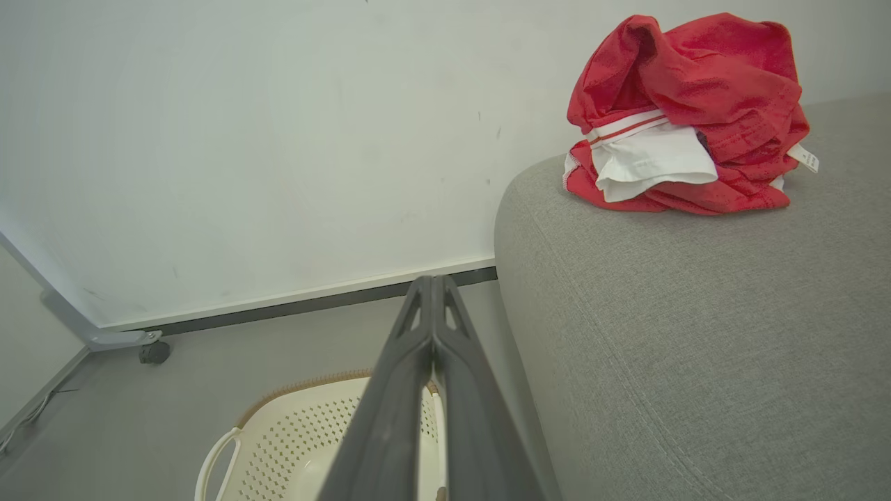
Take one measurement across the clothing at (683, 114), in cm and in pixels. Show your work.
Real size ≈ 19.9 cm
Edges: (566, 114), (804, 114)
Size in the image = 804 - 566 = 238 px
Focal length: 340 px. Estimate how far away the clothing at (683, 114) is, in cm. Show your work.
Depth = focal length × real size / size in the image = 340 × 19.9 / 238 = 28.4 cm
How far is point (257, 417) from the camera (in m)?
0.491
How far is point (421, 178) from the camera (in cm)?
67.9
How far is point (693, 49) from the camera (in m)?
0.276
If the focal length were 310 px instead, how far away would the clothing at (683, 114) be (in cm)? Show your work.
Depth = focal length × real size / size in the image = 310 × 19.9 / 238 = 25.9 cm
